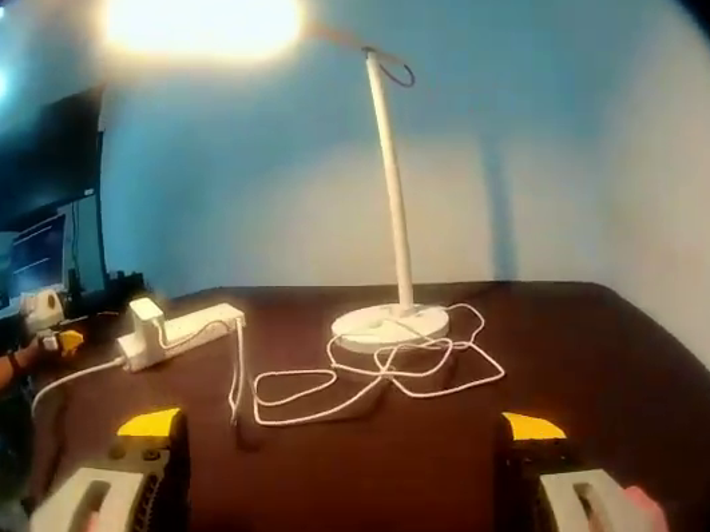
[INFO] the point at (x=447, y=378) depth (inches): 8.3
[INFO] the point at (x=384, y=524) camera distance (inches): 3.4
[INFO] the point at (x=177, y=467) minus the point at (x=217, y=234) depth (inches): -34.5
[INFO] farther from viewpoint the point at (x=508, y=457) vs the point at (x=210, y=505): point at (x=210, y=505)
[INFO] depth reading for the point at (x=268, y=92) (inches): 29.3
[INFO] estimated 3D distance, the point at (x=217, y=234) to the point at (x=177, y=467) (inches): 39.3
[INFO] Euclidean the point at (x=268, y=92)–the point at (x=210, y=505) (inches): 37.8
